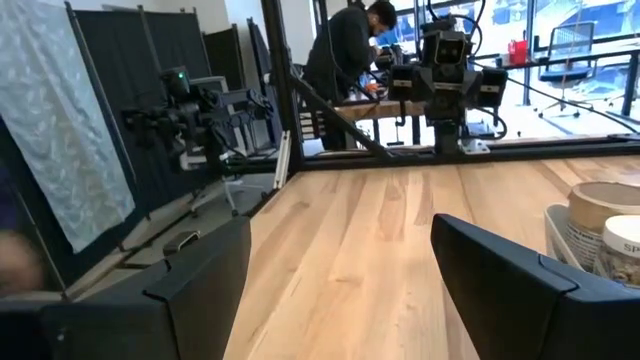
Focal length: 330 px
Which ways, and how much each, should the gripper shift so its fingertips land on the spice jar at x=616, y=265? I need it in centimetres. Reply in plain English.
You'd move 19.3 cm to the right, 7.8 cm down and 9.0 cm forward.
